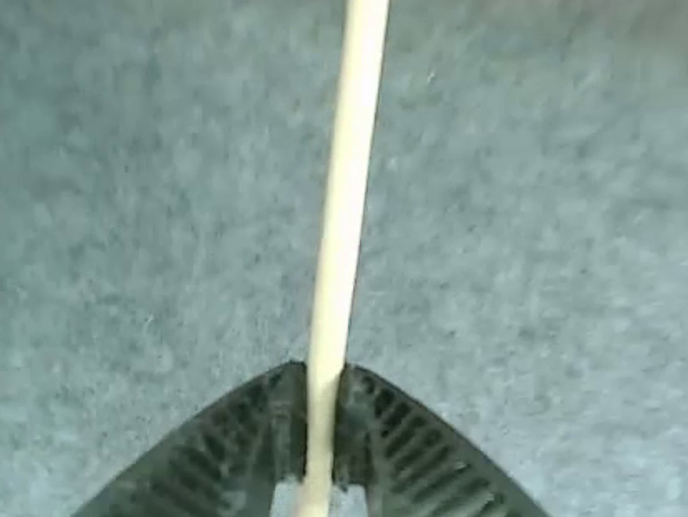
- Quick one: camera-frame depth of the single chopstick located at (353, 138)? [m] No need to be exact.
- 0.12 m
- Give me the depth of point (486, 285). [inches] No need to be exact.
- 9 in
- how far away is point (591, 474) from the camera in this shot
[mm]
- 233 mm
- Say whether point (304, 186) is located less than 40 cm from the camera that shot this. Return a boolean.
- true
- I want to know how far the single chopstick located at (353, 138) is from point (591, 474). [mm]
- 163 mm
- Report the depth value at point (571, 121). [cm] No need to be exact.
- 24 cm
